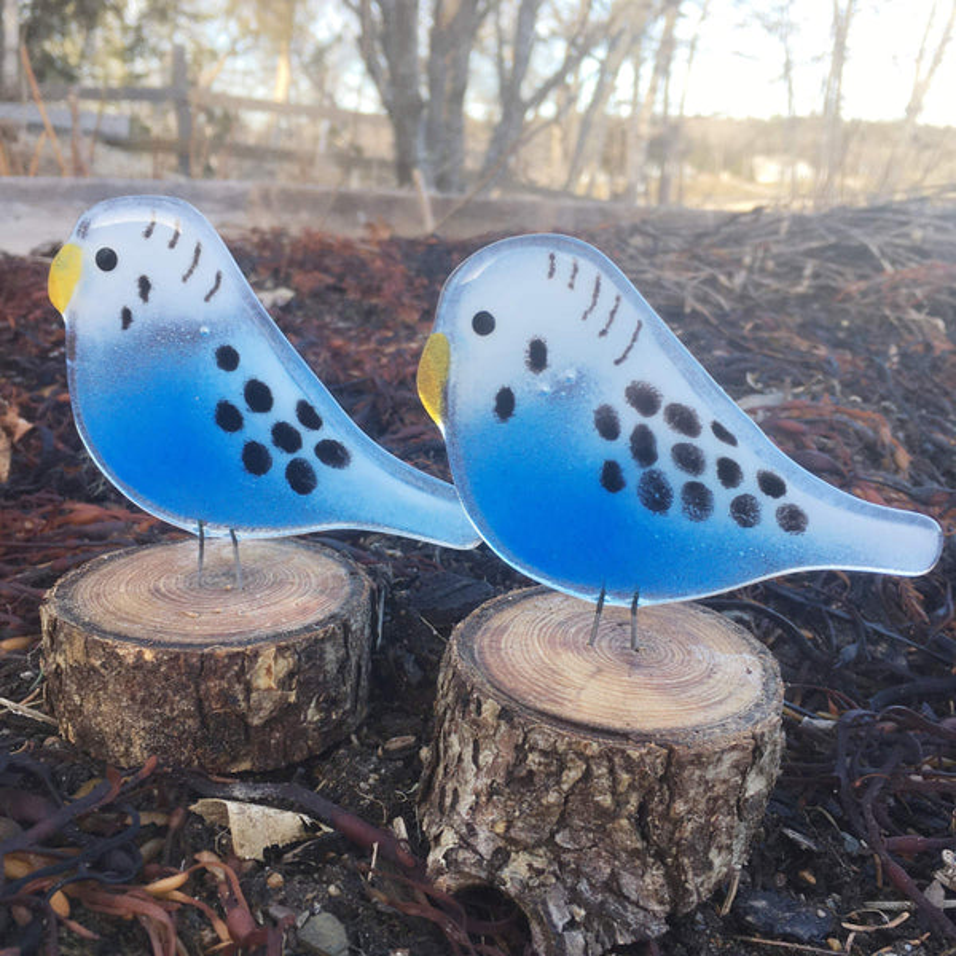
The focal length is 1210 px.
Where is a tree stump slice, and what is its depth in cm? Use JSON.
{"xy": [599, 764], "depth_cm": 30.0}
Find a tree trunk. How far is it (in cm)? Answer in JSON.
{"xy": [211, 655], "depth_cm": 33.1}
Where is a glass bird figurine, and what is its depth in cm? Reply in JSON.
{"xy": [623, 442], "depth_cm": 32.0}
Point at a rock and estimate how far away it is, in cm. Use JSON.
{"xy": [784, 916], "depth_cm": 31.9}
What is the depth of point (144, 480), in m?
0.36
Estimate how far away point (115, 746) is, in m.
0.34
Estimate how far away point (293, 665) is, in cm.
34.0
